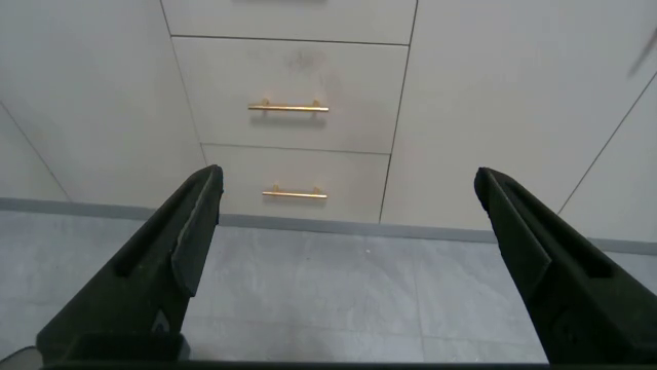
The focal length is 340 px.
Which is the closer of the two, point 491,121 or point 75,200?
point 491,121

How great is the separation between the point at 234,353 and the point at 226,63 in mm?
635

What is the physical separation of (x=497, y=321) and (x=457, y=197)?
0.311 metres

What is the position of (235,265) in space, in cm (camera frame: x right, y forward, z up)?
(-24.2, 89.1, -21.4)

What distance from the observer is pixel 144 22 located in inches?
23.07

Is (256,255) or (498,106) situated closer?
(498,106)

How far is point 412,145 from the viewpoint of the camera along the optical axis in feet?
2.493

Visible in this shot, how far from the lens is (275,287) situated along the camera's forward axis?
2.825 ft

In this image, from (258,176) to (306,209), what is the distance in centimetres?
16.4

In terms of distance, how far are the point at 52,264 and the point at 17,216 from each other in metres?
0.270

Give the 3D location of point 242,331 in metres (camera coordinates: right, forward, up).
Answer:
(-0.200, 0.797, -0.349)

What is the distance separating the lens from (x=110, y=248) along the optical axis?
940 mm

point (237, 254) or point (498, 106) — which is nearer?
point (498, 106)

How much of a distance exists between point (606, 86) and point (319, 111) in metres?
0.554

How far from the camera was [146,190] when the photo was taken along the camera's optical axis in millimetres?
918

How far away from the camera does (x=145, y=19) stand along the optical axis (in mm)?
581

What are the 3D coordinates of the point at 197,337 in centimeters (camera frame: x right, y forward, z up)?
(-30.3, 78.4, -35.8)

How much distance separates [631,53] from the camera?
22.83 inches

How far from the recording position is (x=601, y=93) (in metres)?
0.645

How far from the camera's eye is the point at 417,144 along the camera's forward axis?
29.81 inches

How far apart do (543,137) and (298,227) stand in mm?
644
